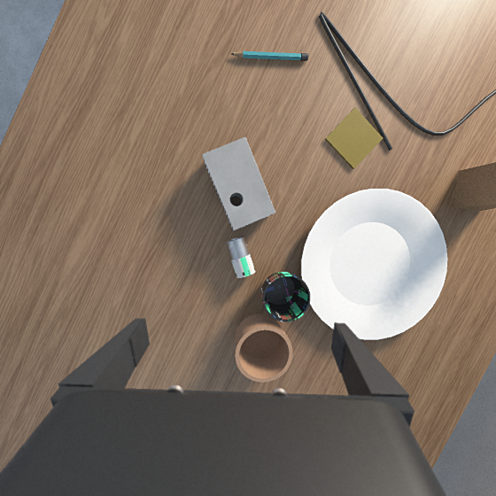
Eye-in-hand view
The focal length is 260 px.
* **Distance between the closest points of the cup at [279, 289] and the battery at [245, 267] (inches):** 0.7
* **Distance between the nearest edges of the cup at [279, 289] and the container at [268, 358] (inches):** 0.4
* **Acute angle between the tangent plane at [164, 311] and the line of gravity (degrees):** 90
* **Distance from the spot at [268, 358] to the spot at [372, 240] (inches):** 8.7
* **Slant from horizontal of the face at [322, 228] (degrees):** 17
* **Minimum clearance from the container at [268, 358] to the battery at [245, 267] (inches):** 2.3
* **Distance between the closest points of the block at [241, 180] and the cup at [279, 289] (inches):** 2.8
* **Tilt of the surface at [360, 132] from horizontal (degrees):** 0
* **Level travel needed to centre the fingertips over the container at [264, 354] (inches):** 4.4
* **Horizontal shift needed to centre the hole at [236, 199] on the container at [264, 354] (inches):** 7.6
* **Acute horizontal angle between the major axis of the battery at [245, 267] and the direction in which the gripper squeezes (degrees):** 72
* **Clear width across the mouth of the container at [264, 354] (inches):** 2.5
